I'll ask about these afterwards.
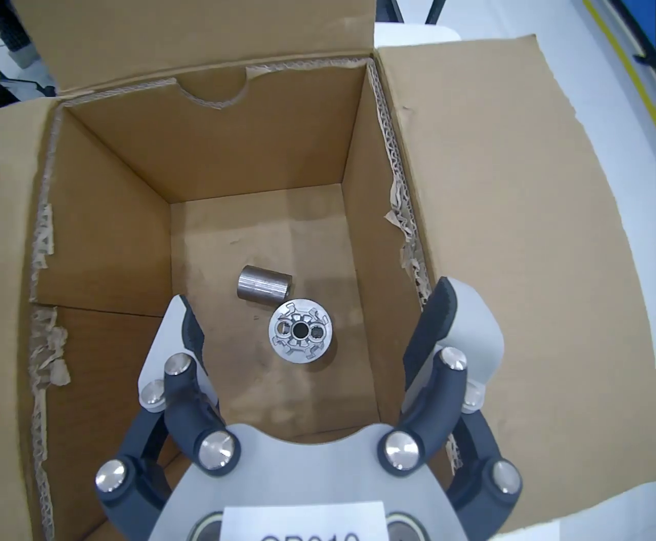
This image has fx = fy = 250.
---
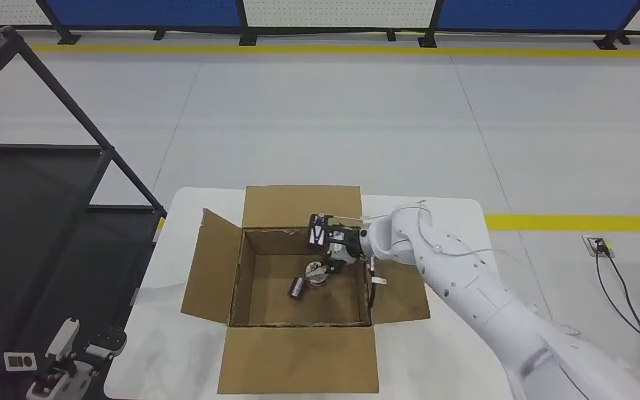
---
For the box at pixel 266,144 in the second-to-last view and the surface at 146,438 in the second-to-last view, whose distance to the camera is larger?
the box at pixel 266,144 in the second-to-last view
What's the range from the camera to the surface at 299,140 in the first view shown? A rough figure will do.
roughly 227 mm
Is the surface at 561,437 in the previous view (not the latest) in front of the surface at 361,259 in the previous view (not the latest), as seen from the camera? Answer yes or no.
yes
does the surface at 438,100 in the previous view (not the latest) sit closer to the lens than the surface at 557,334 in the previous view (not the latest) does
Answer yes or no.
no
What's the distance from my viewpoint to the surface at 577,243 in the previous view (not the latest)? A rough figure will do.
roughly 128 mm
